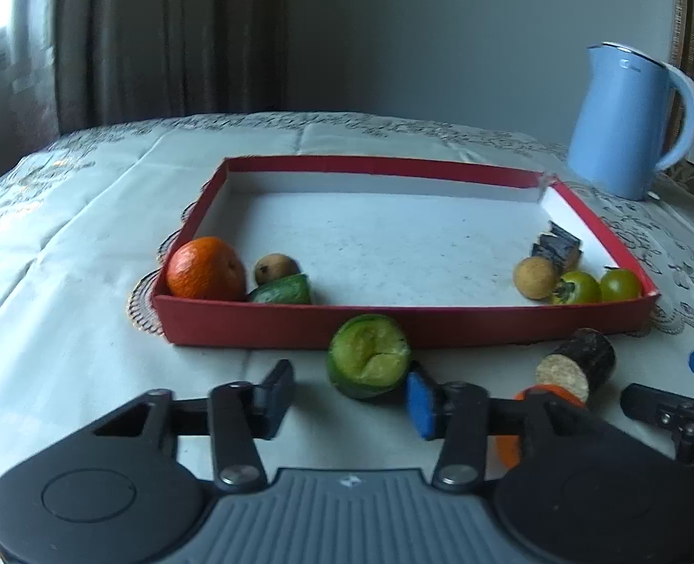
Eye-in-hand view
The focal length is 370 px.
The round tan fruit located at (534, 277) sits 0.216 m from the camera.
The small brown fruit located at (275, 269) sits 0.195 m from the camera.
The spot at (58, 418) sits 0.132 m from the camera.
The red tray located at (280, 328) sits 0.171 m from the camera.
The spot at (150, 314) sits 0.197 m from the camera.
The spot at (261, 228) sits 0.272 m from the camera.
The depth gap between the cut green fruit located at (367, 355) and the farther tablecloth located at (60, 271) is 0.072 m.
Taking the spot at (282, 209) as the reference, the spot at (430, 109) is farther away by 0.808 m.
